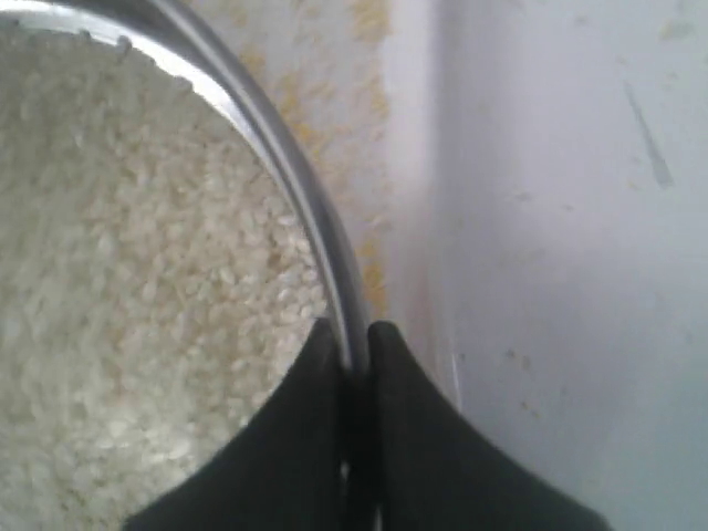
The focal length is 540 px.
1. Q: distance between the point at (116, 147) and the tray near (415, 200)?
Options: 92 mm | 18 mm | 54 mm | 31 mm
92 mm
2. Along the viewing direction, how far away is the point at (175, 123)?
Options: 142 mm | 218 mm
142 mm
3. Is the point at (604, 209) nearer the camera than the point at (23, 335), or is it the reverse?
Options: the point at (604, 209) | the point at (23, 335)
the point at (23, 335)
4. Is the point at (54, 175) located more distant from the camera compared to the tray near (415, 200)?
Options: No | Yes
No
